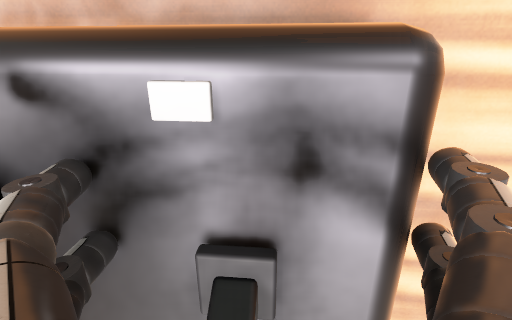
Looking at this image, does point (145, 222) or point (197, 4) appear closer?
point (145, 222)

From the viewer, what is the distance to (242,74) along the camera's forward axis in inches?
4.21

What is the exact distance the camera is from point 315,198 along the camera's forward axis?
12.2cm

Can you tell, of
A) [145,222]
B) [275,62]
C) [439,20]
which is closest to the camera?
[275,62]

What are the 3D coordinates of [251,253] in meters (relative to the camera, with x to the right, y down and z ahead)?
(-0.002, 0.041, 0.128)

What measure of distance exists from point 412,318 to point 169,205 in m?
0.259

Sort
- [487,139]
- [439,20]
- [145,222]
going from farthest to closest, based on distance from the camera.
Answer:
[487,139], [439,20], [145,222]

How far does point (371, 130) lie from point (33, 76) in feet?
0.433

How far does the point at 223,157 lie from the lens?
120 millimetres

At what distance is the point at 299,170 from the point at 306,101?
0.028 m

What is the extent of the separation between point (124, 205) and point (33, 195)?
0.148ft

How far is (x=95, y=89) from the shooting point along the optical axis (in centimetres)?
11.5

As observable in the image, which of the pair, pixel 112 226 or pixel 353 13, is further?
pixel 353 13

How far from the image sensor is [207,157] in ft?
0.395

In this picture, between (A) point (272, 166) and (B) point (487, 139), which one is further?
(B) point (487, 139)

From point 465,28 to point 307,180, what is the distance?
0.153m

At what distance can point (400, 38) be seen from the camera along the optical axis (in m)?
0.102

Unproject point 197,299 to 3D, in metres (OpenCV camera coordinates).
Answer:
(-0.030, 0.071, 0.150)

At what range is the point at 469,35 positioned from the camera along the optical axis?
0.182 meters

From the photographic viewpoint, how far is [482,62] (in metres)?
0.187

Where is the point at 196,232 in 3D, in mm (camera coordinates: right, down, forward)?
(-27, 33, 135)

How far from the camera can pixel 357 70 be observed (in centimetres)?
10.3

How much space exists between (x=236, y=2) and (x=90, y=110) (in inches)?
4.72
